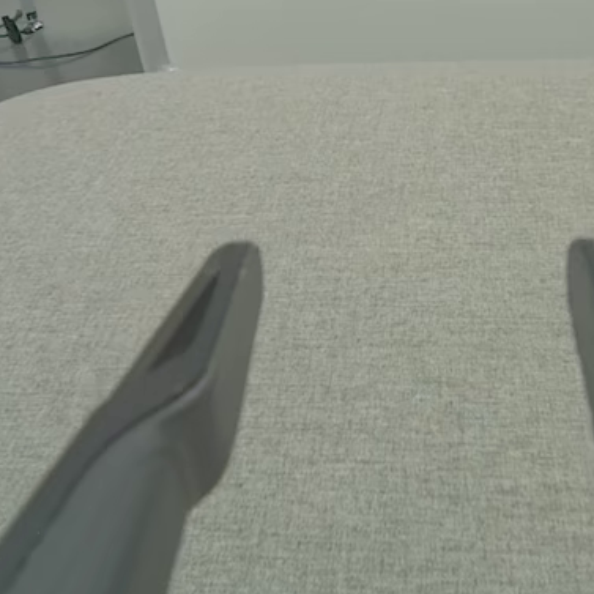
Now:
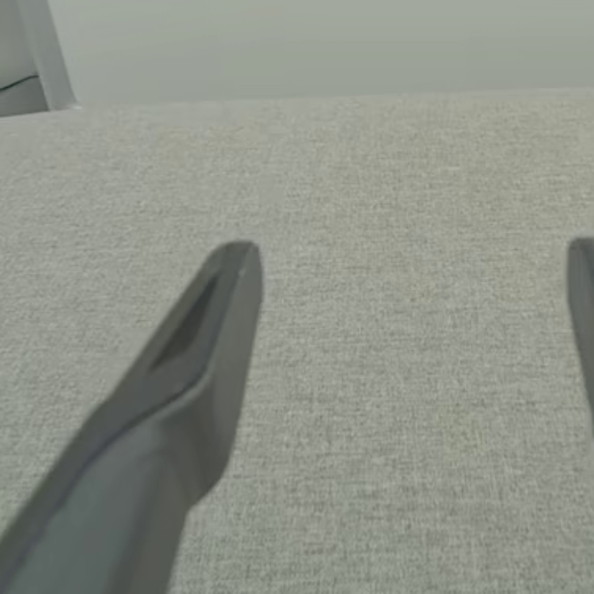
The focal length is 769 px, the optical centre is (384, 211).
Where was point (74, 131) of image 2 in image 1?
[178, 93]
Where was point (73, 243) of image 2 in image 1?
[183, 208]
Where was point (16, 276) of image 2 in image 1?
[128, 240]
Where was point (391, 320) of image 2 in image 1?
[520, 302]
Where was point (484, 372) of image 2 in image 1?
out of view
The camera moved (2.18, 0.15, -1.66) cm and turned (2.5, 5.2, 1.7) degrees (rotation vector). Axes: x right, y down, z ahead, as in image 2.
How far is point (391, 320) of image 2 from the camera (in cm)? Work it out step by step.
Same point in image 1: (520, 302)
Lens distortion: small
Without the rotation = (520, 302) rotated by (-2.5, -5.2, -1.7) degrees = (453, 332)
Parallax in x = 453 - 391 = 62 px
Pixels from centre = 453 - 384 = 69 px
Depth = (focal length * move right - pixels from centre * move ahead) / parallax = (769 * 2.18 - 69 * (-1.66)) / 62 = (1676.42 - (-114.54)) / 62 = 1790.96 / 62 = 28.9 cm
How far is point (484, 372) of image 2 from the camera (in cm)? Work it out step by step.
Same point in image 1: out of view, so can't triangulate
Estimated depth: about 26.7 cm
